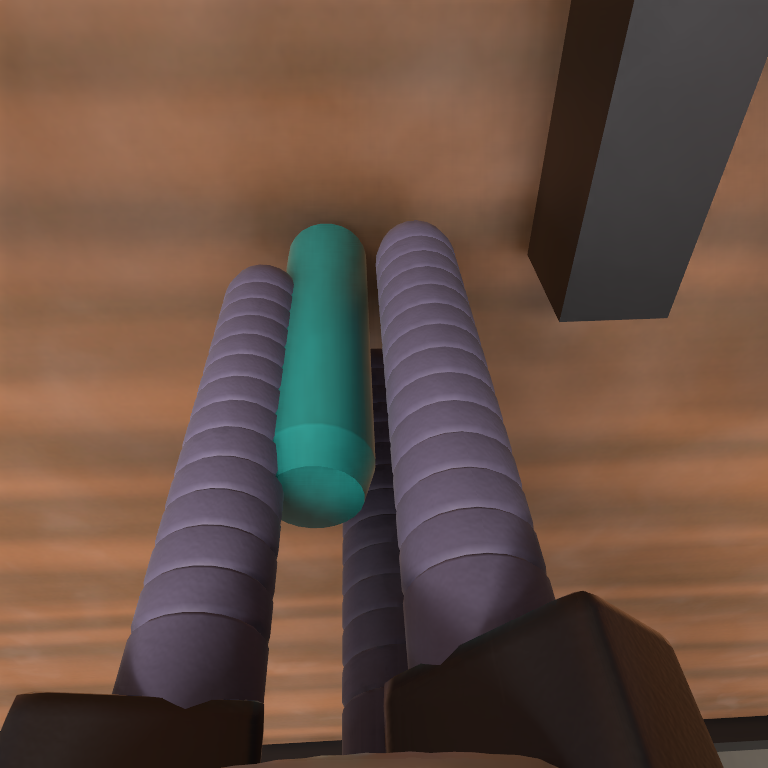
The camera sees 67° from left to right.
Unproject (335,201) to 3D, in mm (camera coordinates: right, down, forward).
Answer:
(-12, -45, 142)

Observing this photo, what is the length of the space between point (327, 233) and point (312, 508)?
73mm

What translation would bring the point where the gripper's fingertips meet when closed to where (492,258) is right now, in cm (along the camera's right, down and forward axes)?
(3.7, -1.3, 1.6)

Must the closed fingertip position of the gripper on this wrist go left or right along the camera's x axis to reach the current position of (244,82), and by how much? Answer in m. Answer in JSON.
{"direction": "left", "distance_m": 0.022}

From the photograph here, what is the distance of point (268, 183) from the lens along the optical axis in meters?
0.138

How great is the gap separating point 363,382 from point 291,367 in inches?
0.52

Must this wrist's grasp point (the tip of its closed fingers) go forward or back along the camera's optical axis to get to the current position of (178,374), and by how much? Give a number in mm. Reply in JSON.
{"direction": "forward", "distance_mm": 37}

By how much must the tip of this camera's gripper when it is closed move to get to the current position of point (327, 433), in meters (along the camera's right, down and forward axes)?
(-0.001, 0.028, -0.049)

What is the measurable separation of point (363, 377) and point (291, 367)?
0.044ft

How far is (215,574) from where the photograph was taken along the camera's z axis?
7.0 cm

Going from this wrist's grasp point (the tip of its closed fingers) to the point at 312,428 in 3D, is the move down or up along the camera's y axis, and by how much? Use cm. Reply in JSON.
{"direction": "down", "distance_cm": 2.8}

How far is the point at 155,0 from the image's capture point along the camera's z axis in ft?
0.372

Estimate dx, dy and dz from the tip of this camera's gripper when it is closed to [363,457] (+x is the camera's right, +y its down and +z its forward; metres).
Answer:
(0.004, 0.032, -0.046)

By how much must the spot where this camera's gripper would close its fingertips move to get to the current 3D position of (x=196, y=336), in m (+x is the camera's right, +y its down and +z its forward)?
(-0.046, 0.007, 0.028)

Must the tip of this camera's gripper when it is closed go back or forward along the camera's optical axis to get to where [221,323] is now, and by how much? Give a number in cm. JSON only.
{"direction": "back", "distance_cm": 2.6}

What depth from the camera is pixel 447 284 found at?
10.3 cm

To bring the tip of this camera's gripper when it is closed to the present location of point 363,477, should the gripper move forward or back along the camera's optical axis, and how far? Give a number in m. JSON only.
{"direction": "back", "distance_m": 0.047}

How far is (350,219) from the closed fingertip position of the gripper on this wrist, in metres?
0.022

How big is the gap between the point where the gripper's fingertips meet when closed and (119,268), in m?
0.063

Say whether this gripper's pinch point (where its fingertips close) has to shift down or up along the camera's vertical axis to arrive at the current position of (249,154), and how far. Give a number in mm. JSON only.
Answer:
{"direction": "up", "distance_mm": 33}
